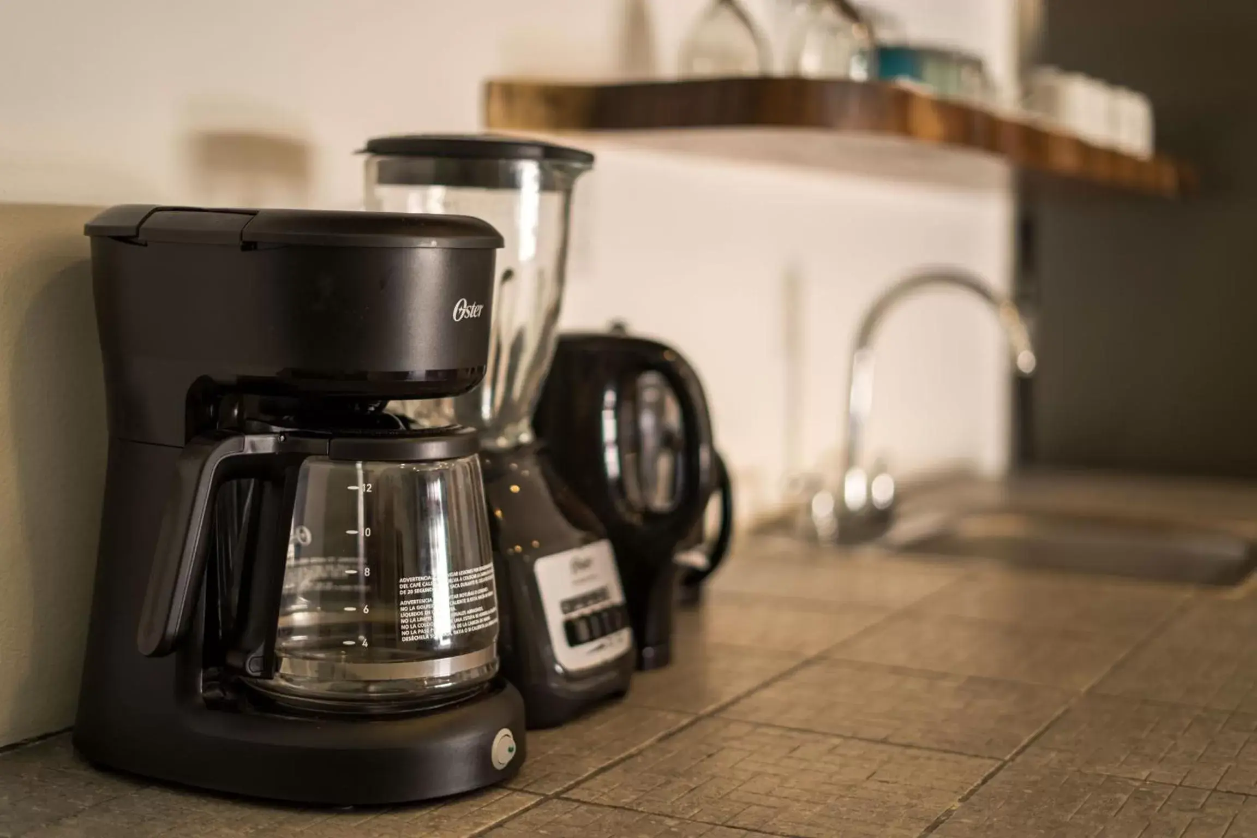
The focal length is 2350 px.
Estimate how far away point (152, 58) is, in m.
1.474
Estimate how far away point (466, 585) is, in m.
1.347
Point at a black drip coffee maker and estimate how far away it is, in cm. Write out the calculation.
Position in the image: (295, 508)
Endpoints: (270, 211), (316, 799)
Apparent span = sqrt((316 - 270)^2 + (799 - 211)^2) = 590 px
Real span ≈ 33.0 cm
Depth = focal length * real span / apparent span = 2350 * 33.0 / 590 = 131.4 cm
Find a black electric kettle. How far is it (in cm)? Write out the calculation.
Position in the image: (634, 464)
Endpoints: (604, 333), (669, 660)
Apparent span = sqrt((669 - 604)^2 + (660 - 333)^2) = 333 px
Real span ≈ 22.8 cm
Depth = focal length * real span / apparent span = 2350 * 22.8 / 333 = 160.9 cm
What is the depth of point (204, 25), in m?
1.510
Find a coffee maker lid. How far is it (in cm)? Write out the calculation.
Position in the image: (292, 226)
Endpoints: (88, 222), (499, 234)
Apparent span = sqrt((499 - 88)^2 + (234 - 222)^2) = 411 px
Real span ≈ 22.4 cm
Depth = focal length * real span / apparent span = 2350 * 22.4 / 411 = 128.1 cm
